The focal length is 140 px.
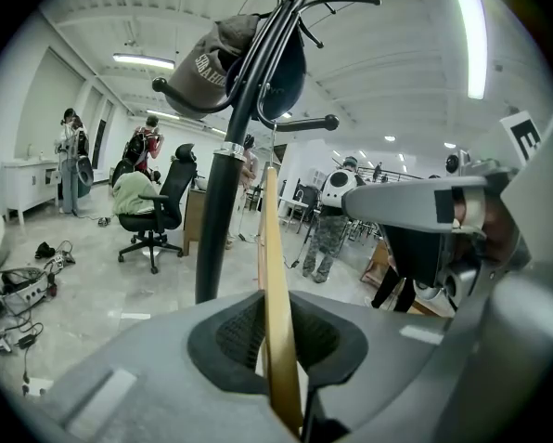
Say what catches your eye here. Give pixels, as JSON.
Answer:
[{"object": "dark cap", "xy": [219, 61]}, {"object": "hanger", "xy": [273, 266]}]

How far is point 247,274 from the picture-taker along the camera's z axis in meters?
1.484

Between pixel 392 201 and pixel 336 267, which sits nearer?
pixel 392 201

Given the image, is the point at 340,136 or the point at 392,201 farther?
the point at 340,136

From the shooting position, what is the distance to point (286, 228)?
12.529ft

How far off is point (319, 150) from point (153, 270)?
16.207 ft

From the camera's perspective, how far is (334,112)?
2.324 meters

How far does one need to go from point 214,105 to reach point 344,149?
475.0 centimetres

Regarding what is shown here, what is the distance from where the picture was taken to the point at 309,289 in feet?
5.207

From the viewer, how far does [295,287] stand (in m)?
1.559

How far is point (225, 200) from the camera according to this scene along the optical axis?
0.691ft

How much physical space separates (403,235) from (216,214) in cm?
23.6

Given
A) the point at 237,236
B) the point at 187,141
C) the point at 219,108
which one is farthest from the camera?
the point at 187,141

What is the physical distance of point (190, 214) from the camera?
1.297 m

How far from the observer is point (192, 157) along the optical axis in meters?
1.162

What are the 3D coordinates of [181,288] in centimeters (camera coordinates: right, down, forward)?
(-80.2, 56.6, 97.6)

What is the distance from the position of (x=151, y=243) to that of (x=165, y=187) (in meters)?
0.619

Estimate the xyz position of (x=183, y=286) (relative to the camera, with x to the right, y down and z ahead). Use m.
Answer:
(-0.802, 0.561, 1.004)
